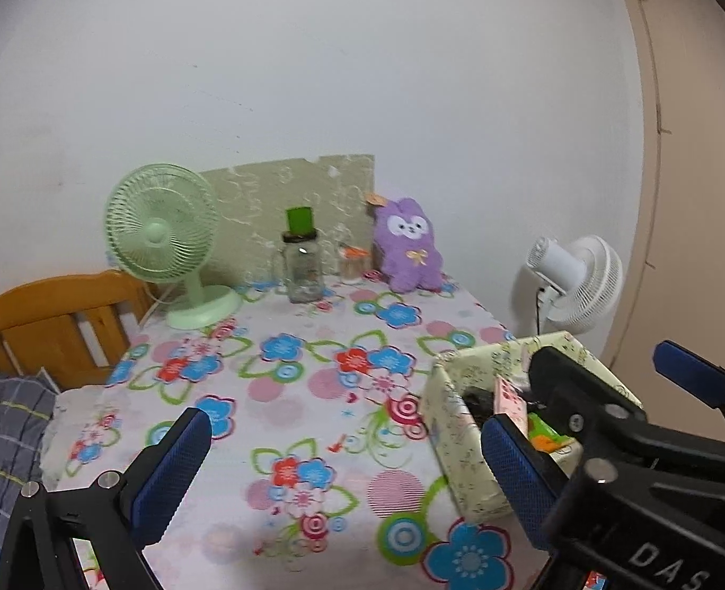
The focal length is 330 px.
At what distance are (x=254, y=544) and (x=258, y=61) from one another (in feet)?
2.68

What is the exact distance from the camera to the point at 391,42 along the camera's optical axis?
0.59 metres

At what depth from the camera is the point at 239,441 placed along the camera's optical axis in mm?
337

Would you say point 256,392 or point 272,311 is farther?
point 272,311

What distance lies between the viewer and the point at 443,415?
0.29m

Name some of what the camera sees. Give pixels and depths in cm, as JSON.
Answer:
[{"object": "purple plush rabbit", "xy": [407, 247], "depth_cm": 67.4}, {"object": "pale yellow fabric basket", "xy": [452, 441], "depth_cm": 26.6}]

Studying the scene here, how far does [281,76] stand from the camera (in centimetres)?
57.8

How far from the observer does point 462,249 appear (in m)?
0.85

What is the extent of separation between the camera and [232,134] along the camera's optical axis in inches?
24.01

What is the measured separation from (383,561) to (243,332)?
0.45m

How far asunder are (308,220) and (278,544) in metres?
0.53

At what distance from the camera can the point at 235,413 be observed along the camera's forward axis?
37.9 cm

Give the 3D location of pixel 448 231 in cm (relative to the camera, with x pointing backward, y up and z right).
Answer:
(-81.7, 16.5, 22.2)

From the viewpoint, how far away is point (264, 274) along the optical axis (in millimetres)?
757

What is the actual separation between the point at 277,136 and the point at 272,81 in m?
0.13

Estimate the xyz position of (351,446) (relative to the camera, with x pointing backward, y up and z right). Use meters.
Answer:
(-0.335, -0.168, -0.011)

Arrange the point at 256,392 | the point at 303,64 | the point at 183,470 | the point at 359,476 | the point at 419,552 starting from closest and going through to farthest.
the point at 183,470
the point at 419,552
the point at 359,476
the point at 256,392
the point at 303,64

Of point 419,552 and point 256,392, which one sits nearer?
point 419,552
